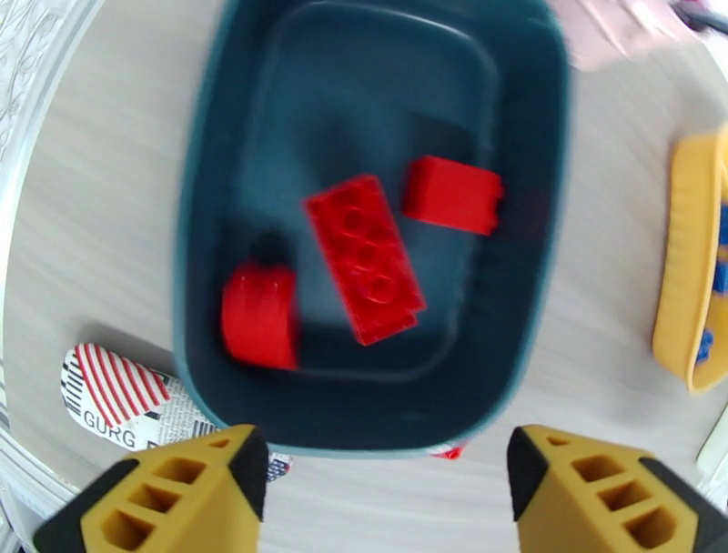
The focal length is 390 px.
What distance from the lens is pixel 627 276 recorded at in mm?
262

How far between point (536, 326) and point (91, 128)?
0.273m

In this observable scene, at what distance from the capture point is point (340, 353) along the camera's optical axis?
0.221 metres

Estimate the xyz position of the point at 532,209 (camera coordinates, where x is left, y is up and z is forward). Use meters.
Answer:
(-0.078, 0.029, 0.178)

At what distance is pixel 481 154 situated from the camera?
0.214m

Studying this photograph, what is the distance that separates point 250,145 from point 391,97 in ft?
0.268

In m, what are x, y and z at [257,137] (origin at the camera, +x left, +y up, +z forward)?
(0.064, 0.069, 0.189)

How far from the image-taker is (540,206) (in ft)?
0.566

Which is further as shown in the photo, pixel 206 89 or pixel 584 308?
pixel 584 308

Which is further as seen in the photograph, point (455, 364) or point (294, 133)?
point (455, 364)

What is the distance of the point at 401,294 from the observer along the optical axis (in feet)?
0.583

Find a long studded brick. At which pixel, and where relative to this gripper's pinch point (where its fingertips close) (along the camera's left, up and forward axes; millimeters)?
(365, 259), offset (7, 52, 81)

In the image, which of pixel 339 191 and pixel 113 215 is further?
pixel 113 215

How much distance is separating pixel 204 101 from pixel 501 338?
180 mm

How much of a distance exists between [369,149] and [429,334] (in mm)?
114

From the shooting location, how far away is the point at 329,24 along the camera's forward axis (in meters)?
0.183

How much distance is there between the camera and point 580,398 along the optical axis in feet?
0.906

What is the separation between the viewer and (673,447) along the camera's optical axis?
14.02 inches
